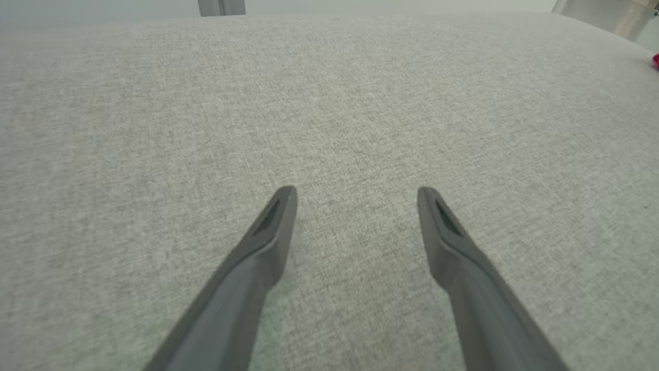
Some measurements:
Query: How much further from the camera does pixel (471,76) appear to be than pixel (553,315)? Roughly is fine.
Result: ~105 mm.
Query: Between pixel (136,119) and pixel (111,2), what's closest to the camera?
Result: Pixel (136,119).
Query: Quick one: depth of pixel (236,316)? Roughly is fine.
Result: ~68 mm.
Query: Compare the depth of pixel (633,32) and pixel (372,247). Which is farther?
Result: Pixel (633,32).
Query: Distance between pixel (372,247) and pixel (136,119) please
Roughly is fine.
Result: ~124 mm.
